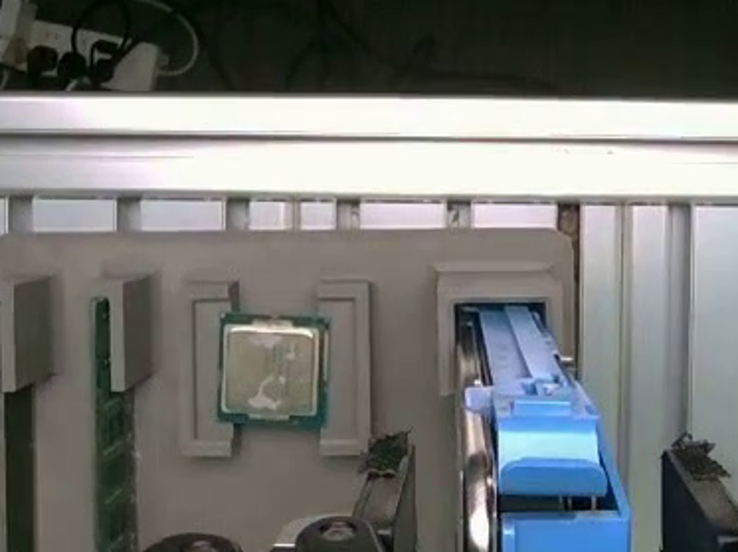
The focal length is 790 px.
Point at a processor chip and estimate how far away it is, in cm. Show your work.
Location: (272, 357)
Edges: (220, 367), (324, 372)
Size in pixels = sqrt((324 - 220)^2 + (372 - 367)^2) = 104 px
Physical size: about 3.5 cm
Distance from the camera = focal length * physical size / size in pixels = 790 * 3.5 / 104 = 26.6 cm
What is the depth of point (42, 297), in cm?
26.4
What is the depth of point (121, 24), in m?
1.11
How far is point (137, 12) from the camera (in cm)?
111.2
